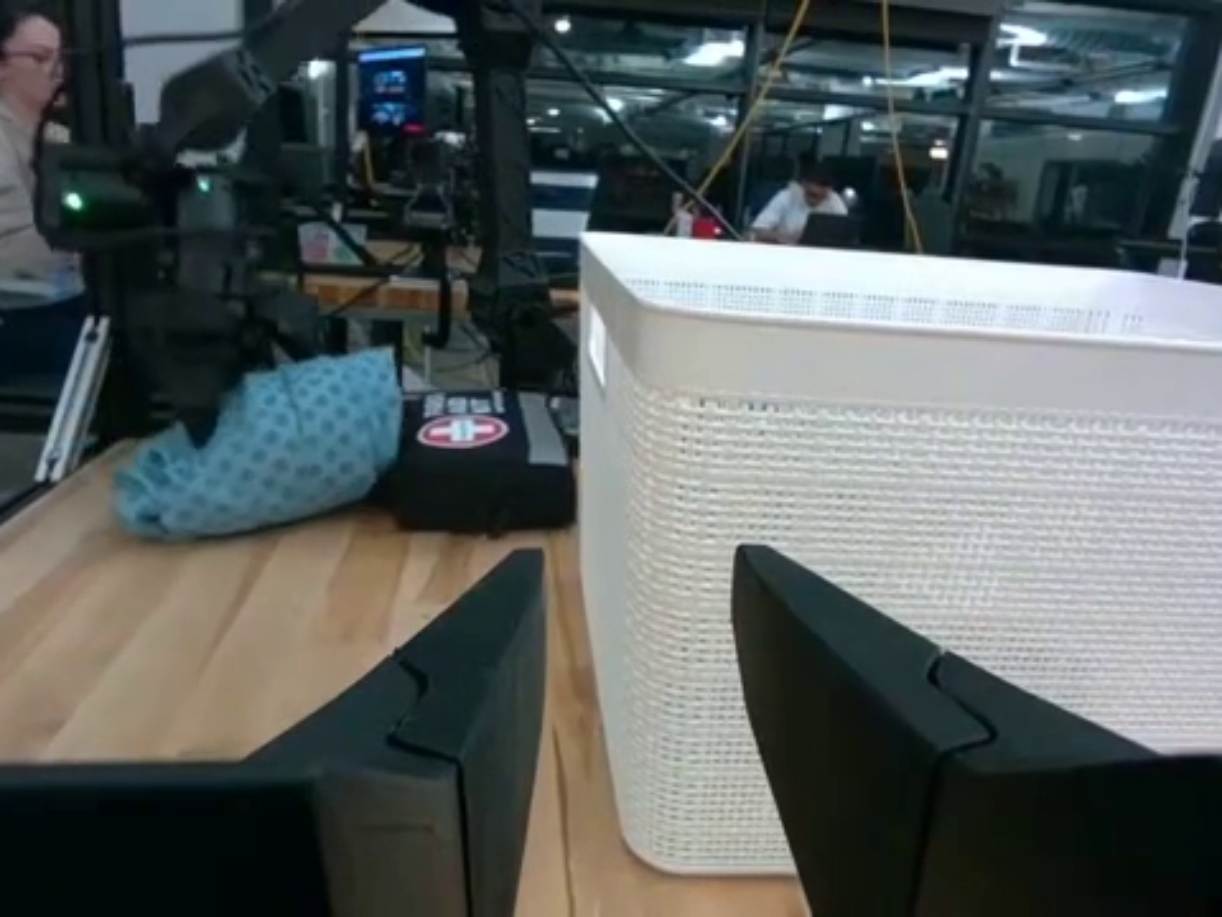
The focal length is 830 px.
With x increasing rightward, is the step dx from the image centre to the basket seen at [1067, 454] positive?
Answer: Yes.
For a person standing where the camera is and facing the same way, which hand, right or left, is farther from the basket seen at [1067, 454]?
Answer: Left.
